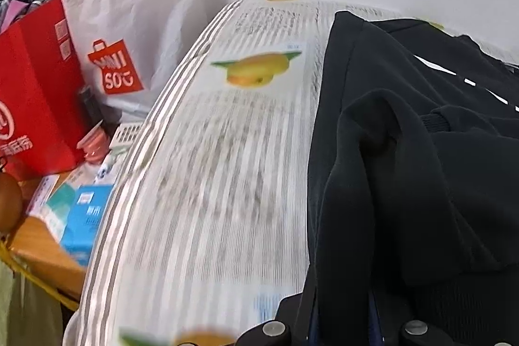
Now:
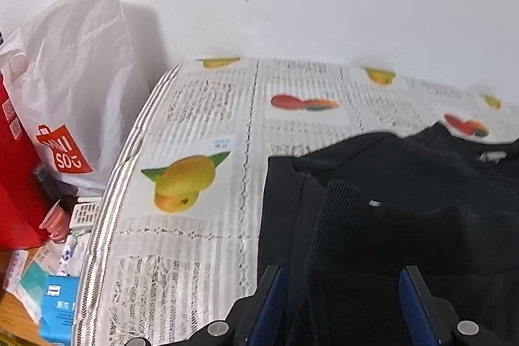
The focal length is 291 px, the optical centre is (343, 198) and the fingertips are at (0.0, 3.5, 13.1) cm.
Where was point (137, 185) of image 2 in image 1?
[206, 73]
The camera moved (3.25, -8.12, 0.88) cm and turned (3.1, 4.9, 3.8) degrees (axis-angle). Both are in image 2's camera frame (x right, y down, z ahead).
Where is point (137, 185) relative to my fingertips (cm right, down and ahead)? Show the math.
Match in image 1: (206, 73)
Lens distortion: too large to triangulate
Estimated depth: about 20.9 cm
Right of the camera: about -18.3 cm
Down from the camera: about -1.1 cm
Offset = (right, down, depth) - fingertips = (-18.3, -1.1, 20.9) - (0.0, 3.5, 13.1) = (-18.3, -4.6, 7.8) cm
If I closed now, would that point be between the fingertips? no
